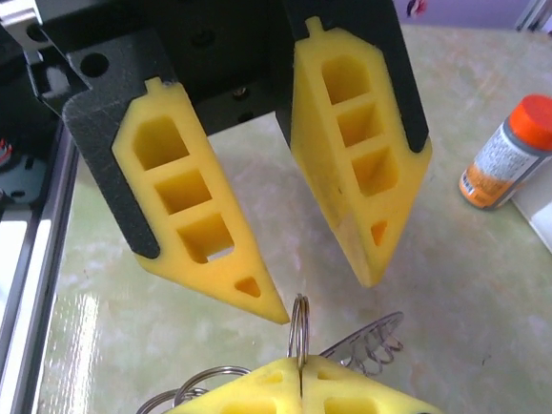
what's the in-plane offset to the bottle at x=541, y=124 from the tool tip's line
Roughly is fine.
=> 20 centimetres right and 2 centimetres up
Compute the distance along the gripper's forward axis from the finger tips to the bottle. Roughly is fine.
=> 24 centimetres
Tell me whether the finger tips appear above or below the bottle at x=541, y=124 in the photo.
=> below
